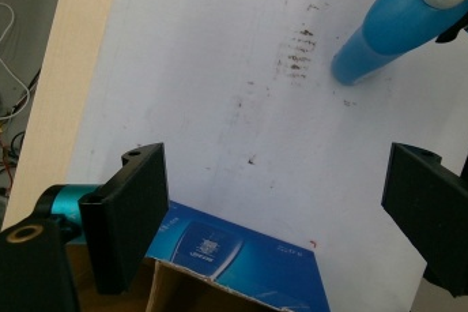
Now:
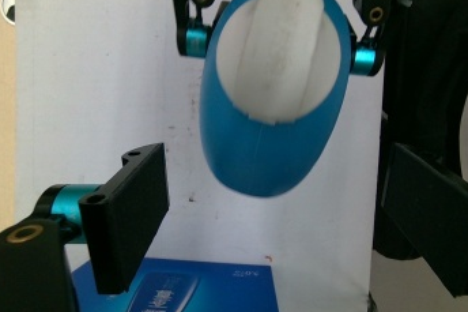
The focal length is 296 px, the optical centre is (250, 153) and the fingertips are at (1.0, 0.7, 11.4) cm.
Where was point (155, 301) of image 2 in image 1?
[202, 248]
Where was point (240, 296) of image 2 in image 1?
[285, 269]
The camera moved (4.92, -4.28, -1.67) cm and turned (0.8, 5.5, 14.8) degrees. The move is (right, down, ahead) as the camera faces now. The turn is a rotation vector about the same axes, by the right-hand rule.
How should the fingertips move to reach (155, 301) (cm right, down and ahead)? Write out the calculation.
Match in image 1: (202, 248)
Lens distortion: small
With the camera's turn undone = (202, 248) rotated by (-0.8, -5.5, -14.8) degrees = (200, 267)
Parallax in x = 200 - 155 = 45 px
Pixels from centre = 200 - 250 = -50 px
Depth = (focal length · move right - pixels from centre · move ahead) / parallax = (296 · 4.92 - (-50) · (-1.67)) / 45 = (1456.32 - 83.5) / 45 = 1372.82 / 45 = 30.5 cm
Right of the camera = (x - centre x) · depth / focal length = (155 - 250) · 30.5 / 296 = -9.8 cm
Down from the camera = (y - centre y) · depth / focal length = (301 - 153) · 30.5 / 296 = 15.2 cm
From the fingertips = (right, down, depth) - fingertips = (-9.8, 15.2, 30.5) - (1.0, 0.7, 11.4) = (-10.8, 14.5, 19.1) cm
Would the fingertips close on that exact spot? no
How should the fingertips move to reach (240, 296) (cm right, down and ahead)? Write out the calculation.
Match in image 1: (285, 269)
Lens distortion: small
With the camera's turn undone = (285, 269) rotated by (-0.8, -5.5, -14.8) degrees = (286, 263)
Parallax in x = 286 - 240 = 46 px
Pixels from centre = 286 - 250 = 36 px
Depth = (focal length · move right - pixels from centre · move ahead) / parallax = (296 · 4.92 - 36 · (-1.67)) / 46 = (1456.32 - (-60.12)) / 46 = 1516.44 / 46 = 33.0 cm
Right of the camera = (x - centre x) · depth / focal length = (240 - 250) · 33.0 / 296 = -1.1 cm
Down from the camera = (y - centre y) · depth / focal length = (296 - 153) · 33.0 / 296 = 15.9 cm
From the fingertips = (right, down, depth) - fingertips = (-1.1, 15.9, 33.0) - (1.0, 0.7, 11.4) = (-2.1, 15.2, 21.6) cm
Would the fingertips close on that exact spot? no
